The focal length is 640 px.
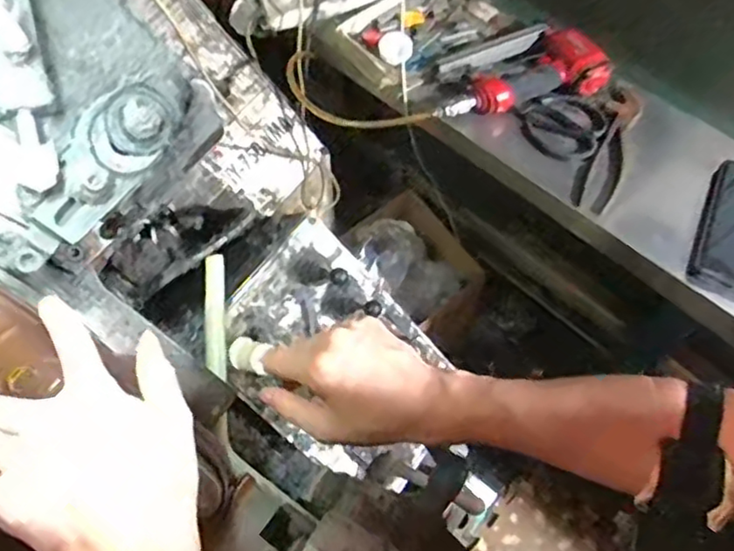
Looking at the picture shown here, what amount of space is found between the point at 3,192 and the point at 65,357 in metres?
0.15

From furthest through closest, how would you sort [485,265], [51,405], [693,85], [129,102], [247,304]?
1. [485,265]
2. [693,85]
3. [247,304]
4. [129,102]
5. [51,405]

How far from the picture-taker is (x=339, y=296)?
83.7cm

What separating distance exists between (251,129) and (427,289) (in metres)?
0.61

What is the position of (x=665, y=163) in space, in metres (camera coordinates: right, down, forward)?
(0.403, -0.152, 0.881)

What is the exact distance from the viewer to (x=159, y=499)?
33.6 cm

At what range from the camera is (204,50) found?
1012 millimetres

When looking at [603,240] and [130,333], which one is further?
[603,240]

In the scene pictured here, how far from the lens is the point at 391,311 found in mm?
891

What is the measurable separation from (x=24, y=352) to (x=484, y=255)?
128.9 centimetres

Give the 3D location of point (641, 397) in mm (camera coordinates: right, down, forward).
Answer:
(188, 84, 447)

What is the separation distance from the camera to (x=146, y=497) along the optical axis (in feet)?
1.09

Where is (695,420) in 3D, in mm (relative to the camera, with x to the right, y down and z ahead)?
(653, 287, 1298)

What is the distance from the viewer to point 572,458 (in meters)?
0.44

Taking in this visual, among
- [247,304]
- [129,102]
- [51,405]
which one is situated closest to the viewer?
[51,405]

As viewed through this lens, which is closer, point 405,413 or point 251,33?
point 405,413

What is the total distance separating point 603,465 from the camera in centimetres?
43.3

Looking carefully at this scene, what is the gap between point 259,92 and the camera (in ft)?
3.52

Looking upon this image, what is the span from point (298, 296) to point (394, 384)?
373 mm

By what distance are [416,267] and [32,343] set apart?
114.6 centimetres

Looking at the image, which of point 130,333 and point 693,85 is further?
point 693,85

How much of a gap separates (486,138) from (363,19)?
28.5cm

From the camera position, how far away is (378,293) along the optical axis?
2.910 ft
